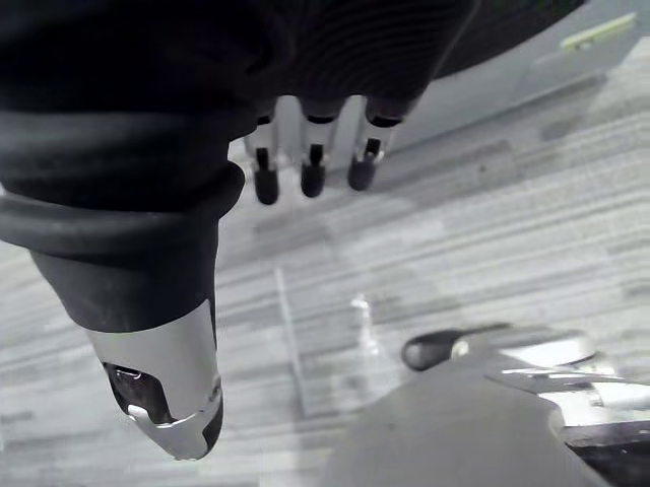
Say whether point x=136, y=320 is located less than 10 centimeters from the camera that shot this. Answer yes or no.
Answer:
yes
Say whether point x=123, y=355 is located less than 9.5 centimeters from the camera that shot this. Answer yes or no.
Answer:
yes
Say whether point x=539, y=415 is located less than 10 centimeters from the camera that shot this. Answer yes or no.
Answer:
no
Say whether point x=395, y=169 is located less than 33 centimeters from the camera that shot this. Answer yes or no.
Answer:
no
Say whether point x=261, y=337 is located less than 40 centimeters from the camera that shot this. Answer yes or no.
Answer:
no
Say whether point x=439, y=174 is located less than 40 centimeters from the camera that shot this. Answer yes or no.
Answer:
no
What's the depth of point x=633, y=168 in this frame? Report lengths in centimetres. Use a full sentence.
Answer:
Point x=633, y=168 has a depth from the camera of 49.0 centimeters.
